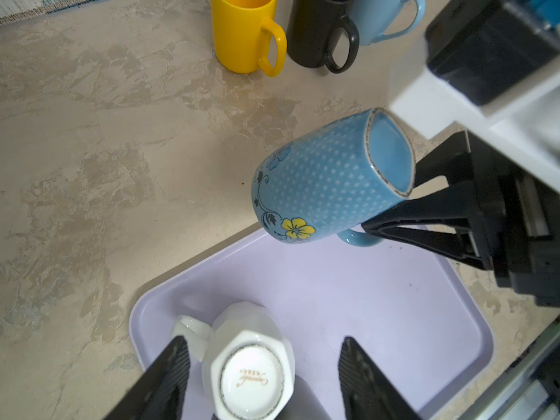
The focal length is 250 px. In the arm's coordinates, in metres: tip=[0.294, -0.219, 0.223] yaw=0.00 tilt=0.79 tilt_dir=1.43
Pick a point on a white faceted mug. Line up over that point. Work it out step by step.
White faceted mug: pixel (242, 350)
Going straight down, the gripper lands at: (251, 324)
Gap right in the picture ≈ -0.007 m
Gap up in the picture ≈ -0.015 m
Picture right, in the arm's axes = (cos(yaw), sin(yaw)) = (cos(0.00), sin(0.00)) = (1.000, 0.000)
Picture up, in the arm's axes = (-sin(yaw), cos(yaw)) = (0.000, 1.000)
Move = gap right × picture right + gap up × picture up = -0.007 × (1.000, 0.000) + (-0.015) × (0.000, 1.000) = (-0.007, -0.015) m
Goal = tip + move = (0.294, -0.219) + (-0.007, -0.015) = (0.287, -0.234) m
Distance to move = √((-0.007)² + (-0.015)²) = 0.017 m
Already lined up (within 0.02 m)? 0.017 < 0.02, so yes
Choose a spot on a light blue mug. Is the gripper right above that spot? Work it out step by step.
Light blue mug: pixel (339, 175)
Going straight down, the gripper lands at: (251, 324)
Gap right in the picture ≈ 0.041 m
Gap up in the picture ≈ 0.078 m
Picture right, in the arm's axes = (cos(yaw), sin(yaw)) = (cos(0.00), sin(0.00)) = (1.000, 0.000)
Picture up, in the arm's axes = (-sin(yaw), cos(yaw)) = (0.000, 1.000)
Move = gap right × picture right + gap up × picture up = 0.041 × (1.000, 0.000) + 0.078 × (0.000, 1.000) = (0.041, 0.078) m
Goal = tip + move = (0.294, -0.219) + (0.041, 0.078) = (0.335, -0.141) m
Distance to move = √(0.041² + 0.078²) = 0.088 m
Lined up (within 0.02 m)? 0.088 ≥ 0.02, so no
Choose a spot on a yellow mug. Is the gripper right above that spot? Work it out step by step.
Yellow mug: pixel (245, 26)
Going straight down, the gripper lands at: (251, 324)
Gap right in the picture ≈ -0.012 m
Gap up in the picture ≈ 0.303 m
Picture right, in the arm's axes = (cos(yaw), sin(yaw)) = (cos(0.00), sin(0.00)) = (1.000, 0.000)
Picture up, in the arm's axes = (-sin(yaw), cos(yaw)) = (0.000, 1.000)
Move = gap right × picture right + gap up × picture up = -0.012 × (1.000, 0.000) + 0.303 × (0.000, 1.000) = (-0.012, 0.303) m
Goal = tip + move = (0.294, -0.219) + (-0.012, 0.303) = (0.282, 0.084) m
Distance to move = √((-0.012)² + 0.303²) = 0.303 m
Lined up (within 0.02 m)? 0.303 ≥ 0.02, so no
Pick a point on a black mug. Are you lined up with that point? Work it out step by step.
Black mug: pixel (320, 19)
Going straight down, the gripper lands at: (251, 324)
Gap right in the picture ≈ 0.084 m
Gap up in the picture ≈ 0.334 m
Picture right, in the arm's axes = (cos(yaw), sin(yaw)) = (cos(0.00), sin(0.00)) = (1.000, 0.000)
Picture up, in the arm's axes = (-sin(yaw), cos(yaw)) = (0.000, 1.000)
Move = gap right × picture right + gap up × picture up = 0.084 × (1.000, 0.000) + 0.334 × (0.000, 1.000) = (0.084, 0.334) m
Goal = tip + move = (0.294, -0.219) + (0.084, 0.334) = (0.378, 0.115) m
Distance to move = √(0.084² + 0.334²) = 0.344 m
Lined up (within 0.02 m)? 0.344 ≥ 0.02, so no
